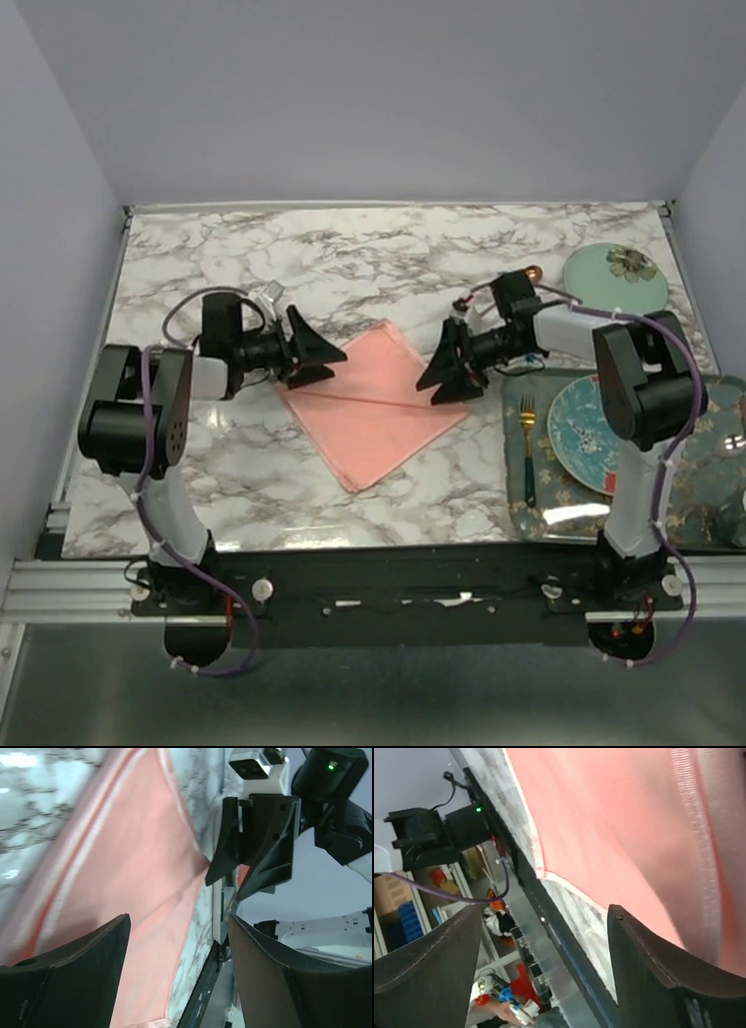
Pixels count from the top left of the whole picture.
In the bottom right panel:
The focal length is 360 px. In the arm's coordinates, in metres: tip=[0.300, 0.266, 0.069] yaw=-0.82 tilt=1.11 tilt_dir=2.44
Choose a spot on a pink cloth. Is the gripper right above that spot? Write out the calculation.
Pink cloth: at (629, 761)
Going straight down, the gripper lands at: (644, 865)
Gap right in the picture ≈ -0.022 m
Gap up in the picture ≈ 0.042 m
Picture right, in the arm's axes = (cos(yaw), sin(yaw)) = (cos(-0.82), sin(-0.82)) = (0.682, -0.731)
Picture up, in the arm's axes = (-sin(yaw), cos(yaw)) = (0.731, 0.682)
Move = gap right × picture right + gap up × picture up = -0.022 × (0.682, -0.731) + 0.042 × (0.731, 0.682) = (0.016, 0.045) m
Goal = tip + move = (0.300, 0.266) + (0.016, 0.045) = (0.316, 0.311) m
Length of the move = √(0.016² + 0.045²) = 0.048 m
Lined up (within 0.02 m)? 0.048 ≥ 0.02, so no
